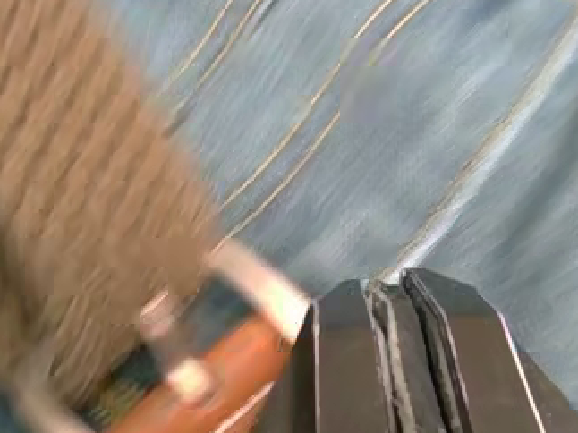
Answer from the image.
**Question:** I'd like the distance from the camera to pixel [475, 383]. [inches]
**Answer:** 2.6 inches.

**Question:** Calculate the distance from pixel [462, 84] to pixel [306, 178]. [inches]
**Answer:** 1.6 inches.

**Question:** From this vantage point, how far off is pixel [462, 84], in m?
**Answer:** 0.150 meters.

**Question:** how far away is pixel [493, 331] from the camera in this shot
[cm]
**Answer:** 7.2 centimeters.

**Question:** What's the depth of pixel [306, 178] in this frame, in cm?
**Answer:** 14.1 centimeters.

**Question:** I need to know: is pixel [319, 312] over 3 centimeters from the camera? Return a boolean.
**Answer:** True

